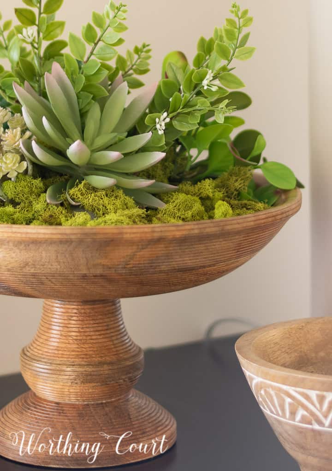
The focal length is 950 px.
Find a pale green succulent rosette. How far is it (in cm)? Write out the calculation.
Location: (89, 138)
Endpoints: (13, 84), (173, 189)
Apparent size = sqrt((173 - 13)^2 + (189 - 84)^2) = 191 px
Actual size: about 15.0 cm
Distance = focal length * actual size / apparent size = 950 * 15.0 / 191 = 74.6 cm
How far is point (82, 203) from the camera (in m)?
0.742
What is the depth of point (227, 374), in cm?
99.2
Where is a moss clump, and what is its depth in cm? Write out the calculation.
Location: (101, 199)
Endpoints: (68, 192), (136, 206)
Apparent size = sqrt((136 - 68)^2 + (206 - 192)^2) = 69 px
Actual size: about 5.4 cm
Distance = focal length * actual size / apparent size = 950 * 5.4 / 69 = 74.3 cm
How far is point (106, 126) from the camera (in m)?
0.753
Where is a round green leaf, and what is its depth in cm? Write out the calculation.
Location: (279, 175)
Endpoints: (261, 165), (295, 185)
Apparent size = sqrt((295 - 261)^2 + (185 - 165)^2) = 39 px
Actual size: about 3.5 cm
Distance = focal length * actual size / apparent size = 950 * 3.5 / 39 = 85.3 cm
